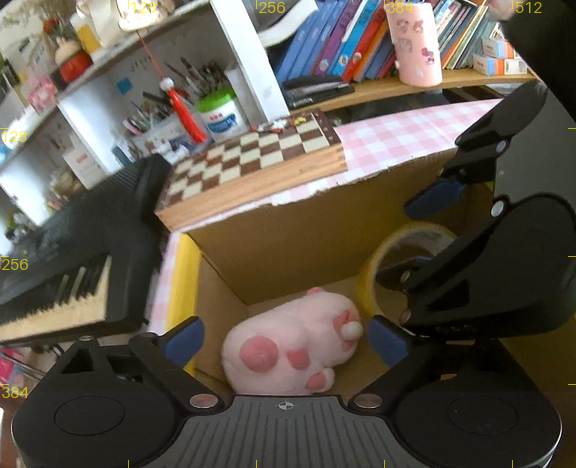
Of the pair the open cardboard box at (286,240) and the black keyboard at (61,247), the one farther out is the black keyboard.
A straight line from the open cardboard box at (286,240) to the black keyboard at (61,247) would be 545 millimetres long.
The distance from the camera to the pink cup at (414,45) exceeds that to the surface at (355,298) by 120 millimetres.
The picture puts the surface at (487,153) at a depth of 113 millimetres.
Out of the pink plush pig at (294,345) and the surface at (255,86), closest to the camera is the pink plush pig at (294,345).
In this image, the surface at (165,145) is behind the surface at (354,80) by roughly 108 millimetres.
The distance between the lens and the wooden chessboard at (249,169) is 370 millimetres.
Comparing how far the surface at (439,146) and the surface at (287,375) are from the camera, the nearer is the surface at (287,375).
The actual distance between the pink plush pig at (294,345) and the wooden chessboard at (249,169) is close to 264 millimetres.
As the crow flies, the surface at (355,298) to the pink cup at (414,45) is 432 millimetres.
